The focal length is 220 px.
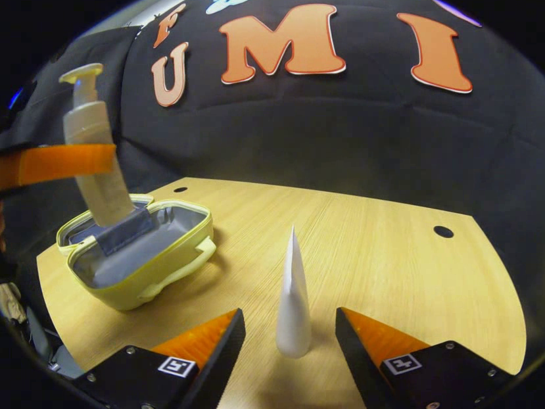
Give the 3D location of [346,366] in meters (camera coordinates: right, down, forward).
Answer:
(0.078, 0.198, 0.154)

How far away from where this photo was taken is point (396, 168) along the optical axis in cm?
46.2

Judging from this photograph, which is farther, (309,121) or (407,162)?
(309,121)

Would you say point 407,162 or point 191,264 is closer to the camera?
point 191,264

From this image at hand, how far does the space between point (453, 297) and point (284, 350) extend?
0.27 metres

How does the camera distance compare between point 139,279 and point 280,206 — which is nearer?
point 139,279

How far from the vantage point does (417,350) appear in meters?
0.06

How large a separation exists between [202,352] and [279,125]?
57.0 cm

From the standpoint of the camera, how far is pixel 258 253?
37.1 cm

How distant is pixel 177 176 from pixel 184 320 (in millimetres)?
752

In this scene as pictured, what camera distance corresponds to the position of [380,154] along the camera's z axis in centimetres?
46.3

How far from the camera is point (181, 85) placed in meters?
0.58

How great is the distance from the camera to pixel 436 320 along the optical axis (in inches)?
7.02

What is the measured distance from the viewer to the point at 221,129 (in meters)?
0.62

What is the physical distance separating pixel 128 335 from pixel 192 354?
0.796 feet

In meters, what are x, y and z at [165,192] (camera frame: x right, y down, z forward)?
(-0.406, -0.057, 0.730)

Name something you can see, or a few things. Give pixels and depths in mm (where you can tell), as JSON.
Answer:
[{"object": "wooden table", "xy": [390, 255], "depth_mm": 323}, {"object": "white tube", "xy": [293, 294]}, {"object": "suitcase", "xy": [145, 269], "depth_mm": 234}]

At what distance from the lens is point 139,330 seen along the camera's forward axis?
20.5 centimetres
